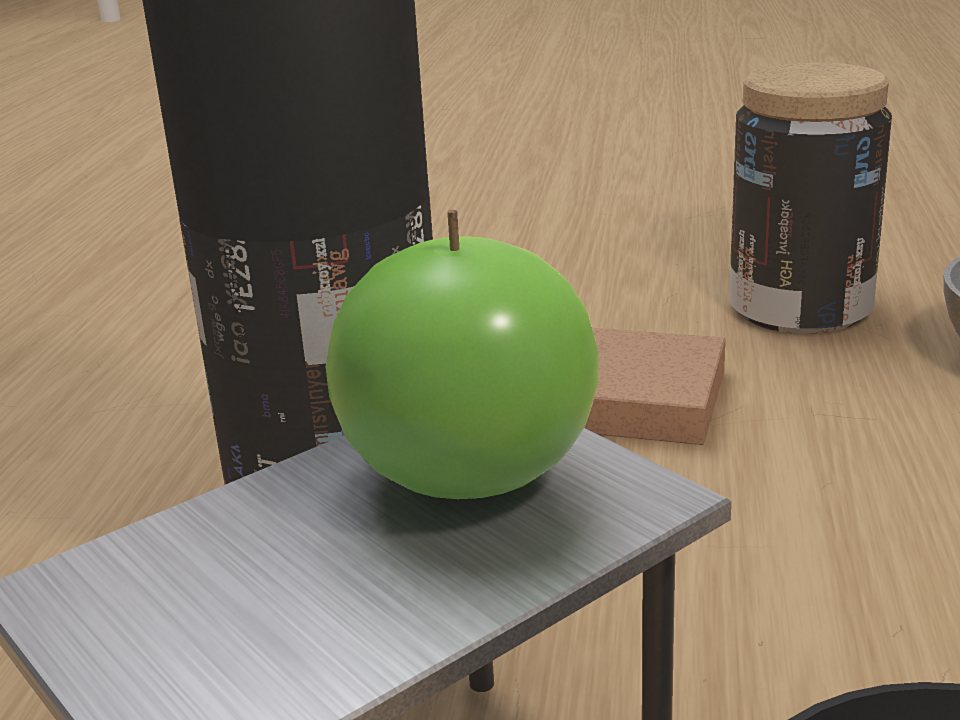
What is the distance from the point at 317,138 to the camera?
37.5 cm

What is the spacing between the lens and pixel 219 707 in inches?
10.07

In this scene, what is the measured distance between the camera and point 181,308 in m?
0.749

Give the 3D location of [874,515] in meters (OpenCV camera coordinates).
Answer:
(0.165, 0.065, 0.503)

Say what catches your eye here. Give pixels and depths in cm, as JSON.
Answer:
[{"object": "jar", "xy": [808, 195], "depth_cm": 62.6}]

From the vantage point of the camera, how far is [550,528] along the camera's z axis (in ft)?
1.016

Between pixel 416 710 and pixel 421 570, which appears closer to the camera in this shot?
pixel 421 570

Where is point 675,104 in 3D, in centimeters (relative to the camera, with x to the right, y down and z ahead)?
(18.4, -24.1, 113.7)

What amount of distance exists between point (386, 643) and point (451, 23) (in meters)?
1.405

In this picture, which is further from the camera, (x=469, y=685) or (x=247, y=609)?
(x=469, y=685)

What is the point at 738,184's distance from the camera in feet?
2.156

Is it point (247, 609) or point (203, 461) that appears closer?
point (247, 609)

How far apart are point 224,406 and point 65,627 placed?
0.153 m

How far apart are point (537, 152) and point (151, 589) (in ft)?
2.523

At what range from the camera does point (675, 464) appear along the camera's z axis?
549mm

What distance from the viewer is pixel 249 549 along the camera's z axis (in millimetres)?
309

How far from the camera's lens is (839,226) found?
0.633 metres

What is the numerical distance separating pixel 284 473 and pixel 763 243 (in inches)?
15.10
